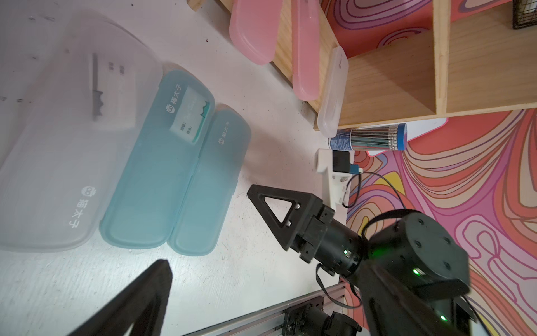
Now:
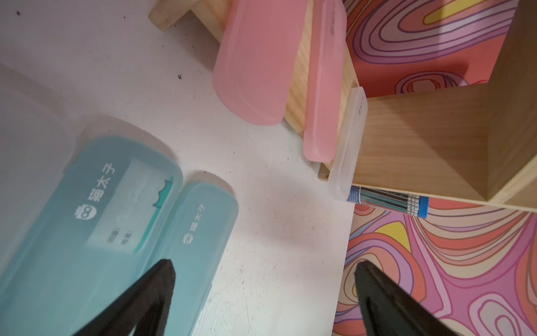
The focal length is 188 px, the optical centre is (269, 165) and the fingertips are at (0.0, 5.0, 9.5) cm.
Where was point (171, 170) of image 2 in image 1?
[208, 97]
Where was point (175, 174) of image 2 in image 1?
[210, 100]
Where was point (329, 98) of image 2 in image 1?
[308, 50]
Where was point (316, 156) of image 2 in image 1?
[302, 94]
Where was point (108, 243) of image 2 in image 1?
[181, 130]
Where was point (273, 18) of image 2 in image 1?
out of view
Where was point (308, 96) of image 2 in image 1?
[293, 49]
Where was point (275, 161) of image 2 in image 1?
[275, 107]
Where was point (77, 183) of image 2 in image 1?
[165, 92]
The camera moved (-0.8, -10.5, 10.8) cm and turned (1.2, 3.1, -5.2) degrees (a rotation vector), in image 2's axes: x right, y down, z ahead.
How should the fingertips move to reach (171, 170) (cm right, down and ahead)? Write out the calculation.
Match in image 1: (208, 97)
Lens distortion: small, but non-square pixels can throw off triangulation
Depth by eye ≈ 17.2 cm
Right of the camera = (x - centre x) * depth / focal length = (171 - 269) * 17.2 / 188 = -9.0 cm
Down from the camera = (y - centre y) * depth / focal length = (170 - 165) * 17.2 / 188 = 0.5 cm
From the fingertips = (right, down, depth) - fingertips = (-9.0, 0.5, 17.2) - (0.0, 5.0, 9.5) = (-9.0, -4.5, 7.7) cm
If I closed now, would that point be between the fingertips? no
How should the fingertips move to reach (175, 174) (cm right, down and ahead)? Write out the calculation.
Match in image 1: (210, 100)
Lens distortion: small, but non-square pixels can throw off triangulation
Depth by eye ≈ 17.6 cm
Right of the camera = (x - centre x) * depth / focal length = (175 - 269) * 17.6 / 188 = -8.8 cm
Down from the camera = (y - centre y) * depth / focal length = (174 - 165) * 17.6 / 188 = 0.8 cm
From the fingertips = (right, down, depth) - fingertips = (-8.8, 0.8, 17.6) - (0.0, 5.0, 9.5) = (-8.8, -4.2, 8.1) cm
If I closed now, would that point be between the fingertips? no
